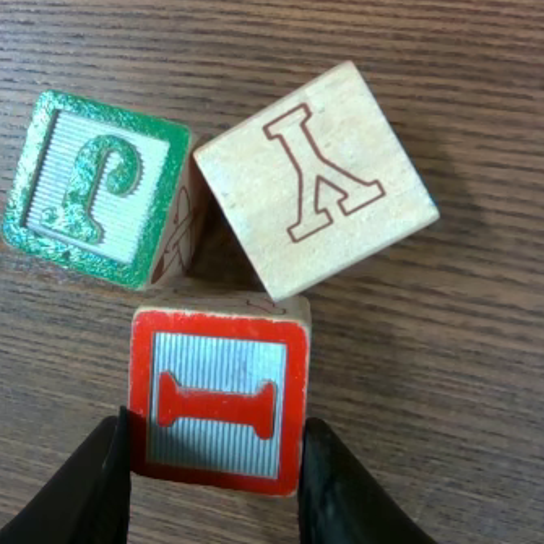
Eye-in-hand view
If a reach ended at the red-faced cube seen at (218, 343) instead of the green-faced cube seen at (107, 200), which way must the arm go to fix it, left or right? Answer: left
Which sits closer to the frame's left border: the red-faced cube seen at (218, 343) or the green-faced cube seen at (107, 200)? Answer: the green-faced cube
